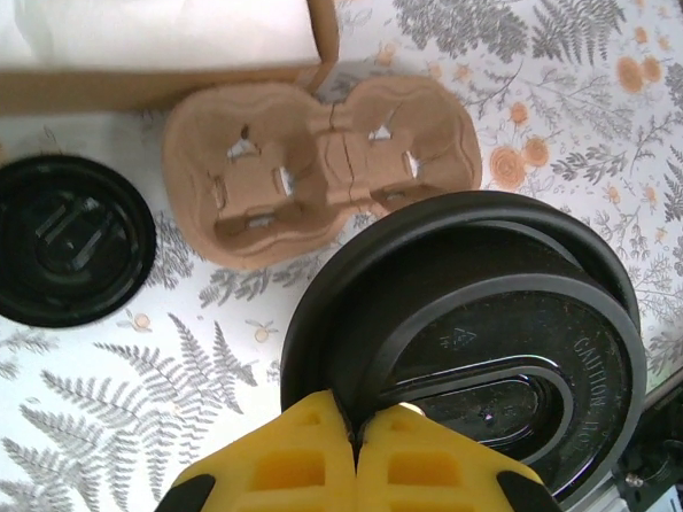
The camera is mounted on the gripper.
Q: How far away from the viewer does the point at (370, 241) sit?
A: The point at (370, 241) appears at a camera distance of 8.8 cm.
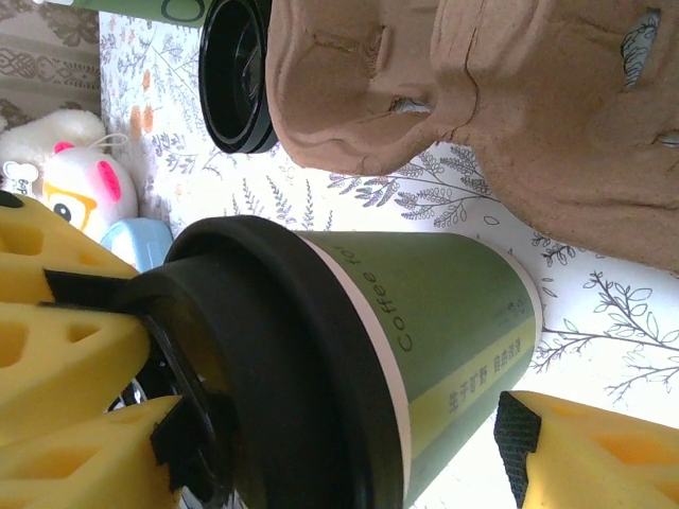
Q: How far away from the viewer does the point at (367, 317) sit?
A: The point at (367, 317) appears at a camera distance of 8.0 cm.
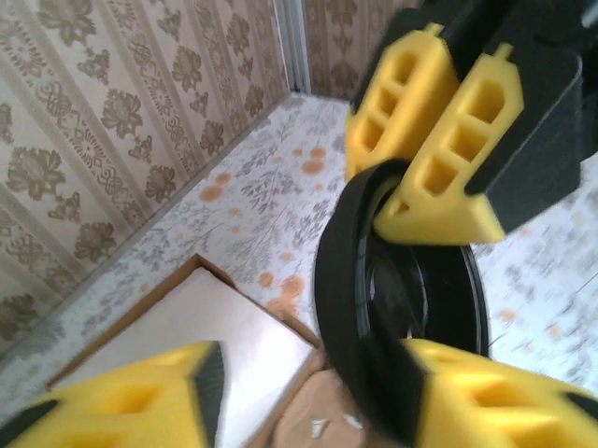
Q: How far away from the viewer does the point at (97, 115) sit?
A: The point at (97, 115) appears at a camera distance of 49.5 cm.
